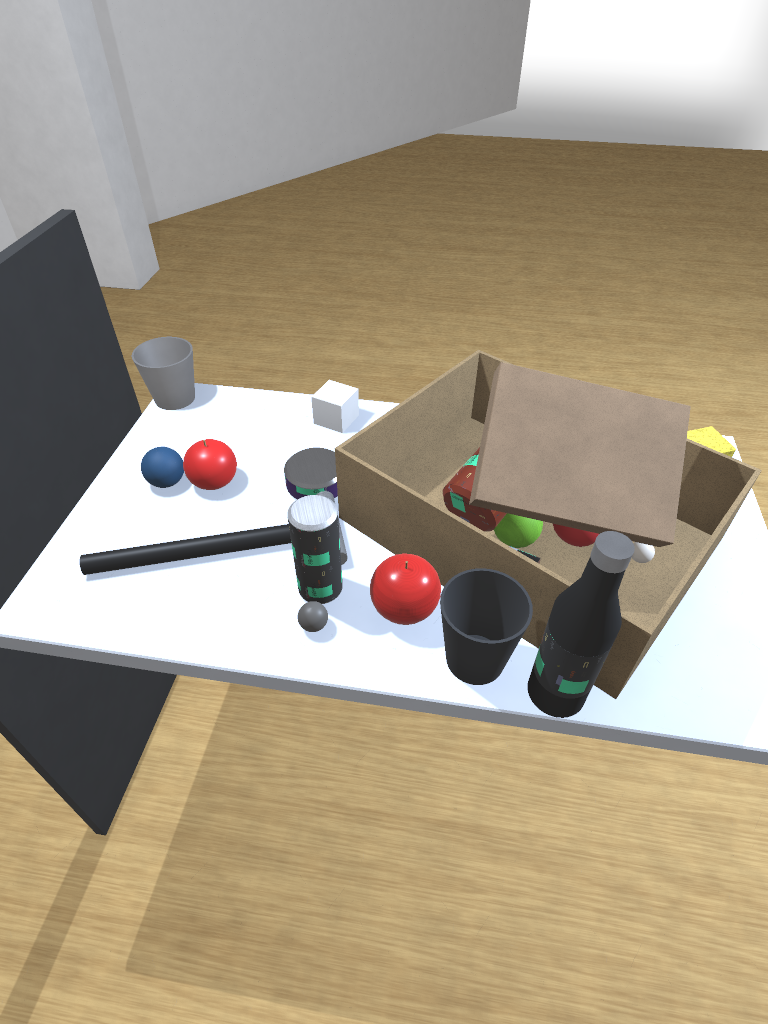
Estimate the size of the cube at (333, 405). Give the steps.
True size ≈ 8.0 cm
Edge pixels: (311, 398), (358, 413)
Size in the image = √((358 − 311)² + (413 − 398)²) = 49 px
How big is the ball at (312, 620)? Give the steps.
True size ≈ 3.3 cm
Edge pixels: (312, 601), (312, 631)
Size in the image = 631 − 601 = 30 px
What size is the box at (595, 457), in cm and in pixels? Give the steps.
True size ≈ 22.1 cm
Edge pixels: (483, 433), (681, 477)
Size in the image = √((681 − 483)² + (477 − 433)²) = 203 px
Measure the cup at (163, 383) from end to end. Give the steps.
True size ≈ 11.6 cm
Edge pixels: (161, 337), (165, 409)
Size in the image = √((165 − 161)² + (409 − 337)²) = 72 px
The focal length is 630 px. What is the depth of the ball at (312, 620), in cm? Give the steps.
Depth = focal length × true size ÷ size in the image = 630 × 3.3 ÷ 30 = 69.3 cm
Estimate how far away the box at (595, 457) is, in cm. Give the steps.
Depth = focal length × true size ÷ size in the image = 630 × 22.1 ÷ 203 = 68.6 cm
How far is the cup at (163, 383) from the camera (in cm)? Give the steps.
Depth = focal length × true size ÷ size in the image = 630 × 11.6 ÷ 72 = 101.5 cm
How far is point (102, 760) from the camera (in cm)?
114.8
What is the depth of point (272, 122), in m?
3.543
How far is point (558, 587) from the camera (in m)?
0.617
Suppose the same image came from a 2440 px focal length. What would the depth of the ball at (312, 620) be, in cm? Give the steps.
Depth = focal length × true size ÷ size in the image = 2440 × 3.3 ÷ 30 = 268.4 cm
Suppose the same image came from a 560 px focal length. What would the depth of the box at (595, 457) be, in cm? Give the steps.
Depth = focal length × true size ÷ size in the image = 560 × 22.1 ÷ 203 = 61.0 cm
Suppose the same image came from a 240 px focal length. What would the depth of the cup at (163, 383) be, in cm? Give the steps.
Depth = focal length × true size ÷ size in the image = 240 × 11.6 ÷ 72 = 38.7 cm
